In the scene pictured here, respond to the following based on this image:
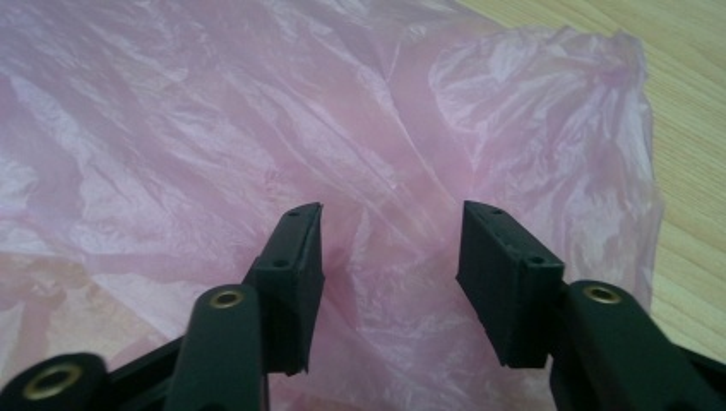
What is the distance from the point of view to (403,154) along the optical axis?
0.389 ft

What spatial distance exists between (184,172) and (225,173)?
0.014 meters

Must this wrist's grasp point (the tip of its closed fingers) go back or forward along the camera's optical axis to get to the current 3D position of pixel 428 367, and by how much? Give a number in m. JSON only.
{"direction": "back", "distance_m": 0.028}

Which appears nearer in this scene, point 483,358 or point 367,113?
point 483,358

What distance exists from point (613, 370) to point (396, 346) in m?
0.046

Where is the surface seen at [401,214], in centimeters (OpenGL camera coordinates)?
(1.1, -0.3, -10.2)

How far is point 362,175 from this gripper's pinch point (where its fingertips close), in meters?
0.019

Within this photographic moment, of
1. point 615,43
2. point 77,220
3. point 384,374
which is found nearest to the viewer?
point 384,374

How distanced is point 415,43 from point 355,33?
0.026 meters

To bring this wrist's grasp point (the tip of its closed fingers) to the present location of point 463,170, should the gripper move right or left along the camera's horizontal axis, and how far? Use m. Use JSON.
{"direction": "right", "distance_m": 0.023}

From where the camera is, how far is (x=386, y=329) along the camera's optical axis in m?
0.088

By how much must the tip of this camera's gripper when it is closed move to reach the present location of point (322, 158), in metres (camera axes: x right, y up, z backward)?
(-0.023, 0.023, -0.018)

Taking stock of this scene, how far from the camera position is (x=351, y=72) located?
0.149 meters

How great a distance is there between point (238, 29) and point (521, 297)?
0.152 meters

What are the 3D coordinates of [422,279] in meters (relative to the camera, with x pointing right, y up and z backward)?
(0.015, -0.019, -0.094)

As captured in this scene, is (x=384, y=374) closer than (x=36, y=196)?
Yes

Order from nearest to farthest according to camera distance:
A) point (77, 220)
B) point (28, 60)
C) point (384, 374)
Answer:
point (384, 374)
point (77, 220)
point (28, 60)

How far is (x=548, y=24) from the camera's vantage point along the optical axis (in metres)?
0.179

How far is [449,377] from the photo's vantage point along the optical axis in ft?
0.275

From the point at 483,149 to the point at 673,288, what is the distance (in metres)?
0.075

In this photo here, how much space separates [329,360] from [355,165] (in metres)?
0.063

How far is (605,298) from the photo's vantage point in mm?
66

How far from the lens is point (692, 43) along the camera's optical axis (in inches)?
7.11

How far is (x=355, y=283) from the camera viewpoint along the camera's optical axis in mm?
94

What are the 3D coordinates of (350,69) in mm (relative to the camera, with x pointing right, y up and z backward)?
(-5, 55, -150)

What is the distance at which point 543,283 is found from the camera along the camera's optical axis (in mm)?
69

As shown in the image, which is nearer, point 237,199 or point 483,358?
point 483,358
